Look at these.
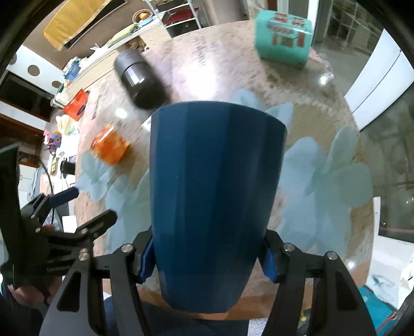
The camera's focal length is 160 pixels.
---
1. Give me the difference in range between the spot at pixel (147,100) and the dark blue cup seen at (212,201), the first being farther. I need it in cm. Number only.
18.2
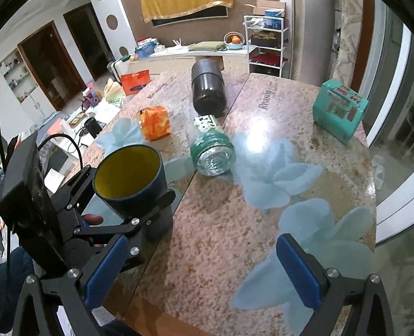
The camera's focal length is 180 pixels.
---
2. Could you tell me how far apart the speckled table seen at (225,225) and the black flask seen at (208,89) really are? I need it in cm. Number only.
25.1
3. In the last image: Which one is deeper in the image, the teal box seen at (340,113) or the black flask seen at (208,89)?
black flask
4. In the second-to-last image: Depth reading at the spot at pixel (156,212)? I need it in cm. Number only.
6.8
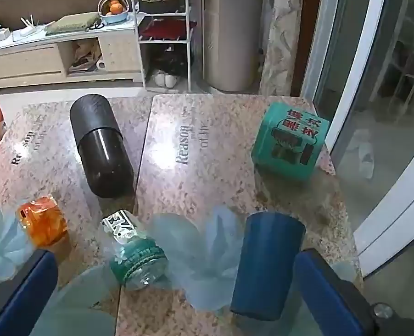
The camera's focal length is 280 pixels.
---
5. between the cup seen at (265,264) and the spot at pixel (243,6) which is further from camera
spot at pixel (243,6)
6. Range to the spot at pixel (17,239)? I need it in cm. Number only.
34.7
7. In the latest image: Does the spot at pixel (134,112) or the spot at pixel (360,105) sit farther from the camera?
spot at pixel (360,105)
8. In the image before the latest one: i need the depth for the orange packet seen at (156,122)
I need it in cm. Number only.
31.5
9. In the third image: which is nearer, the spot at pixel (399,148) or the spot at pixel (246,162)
spot at pixel (246,162)
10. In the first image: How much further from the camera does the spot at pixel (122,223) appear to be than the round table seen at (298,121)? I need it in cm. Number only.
5.3
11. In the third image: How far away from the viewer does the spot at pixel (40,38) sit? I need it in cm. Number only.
156.9
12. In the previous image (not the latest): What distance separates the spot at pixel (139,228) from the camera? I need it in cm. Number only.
13.6
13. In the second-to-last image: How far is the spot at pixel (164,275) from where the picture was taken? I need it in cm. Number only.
20.1
